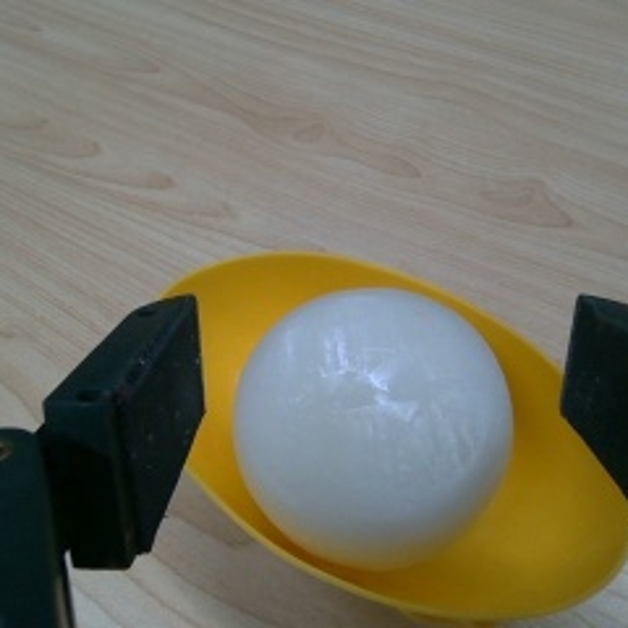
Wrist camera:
**Question:** Against the white ball, is the yellow bowl located at <542, 548> down or up in the picture?
**Answer:** Down.

**Question:** If you use the yellow bowl located at <542, 548> as a reference, is the white ball on the left or the right in the photo?
**Answer:** Left.

**Question:** At a 1 in opening, is the white ball too wide for the gripper fingers?
**Answer:** Yes.

